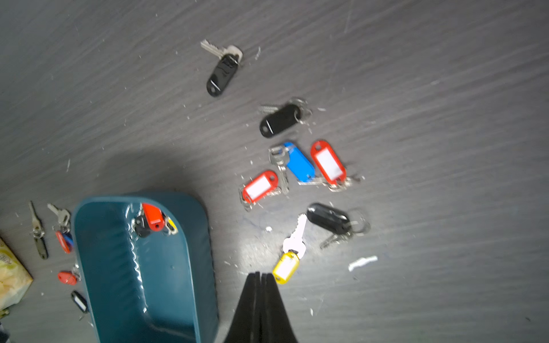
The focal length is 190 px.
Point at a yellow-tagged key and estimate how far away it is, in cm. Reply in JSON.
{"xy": [288, 263], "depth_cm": 23.9}
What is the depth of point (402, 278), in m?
0.213
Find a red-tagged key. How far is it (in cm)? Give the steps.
Position in the image: (332, 169)
Edge pixels: (314, 142), (340, 181)
Size in pixels = √((340 - 314)² + (181 - 142)²) = 47 px
Real size ≈ 4.9 cm
Distance = focal length × real size / size in pixels = 190 × 4.9 / 47 = 19.8 cm
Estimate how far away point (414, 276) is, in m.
0.209
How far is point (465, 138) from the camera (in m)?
0.177
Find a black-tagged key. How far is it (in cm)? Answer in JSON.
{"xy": [226, 69], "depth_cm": 21.9}
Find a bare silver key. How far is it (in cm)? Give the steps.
Position in the image: (279, 156)
Edge pixels: (276, 146), (286, 194)
Size in pixels = √((286 - 276)² + (194 - 146)²) = 49 px
Real size ≈ 5.4 cm
Distance = focal length × real size / size in pixels = 190 × 5.4 / 49 = 20.9 cm
